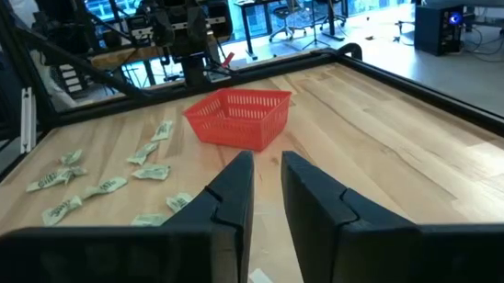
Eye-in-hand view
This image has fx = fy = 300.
What's the actual width across the red basket, in millimetres?

About 161 millimetres, judging by the image.

What's the z-distance of the red basket from the camera, in millimetres?

Maybe 433 millimetres.

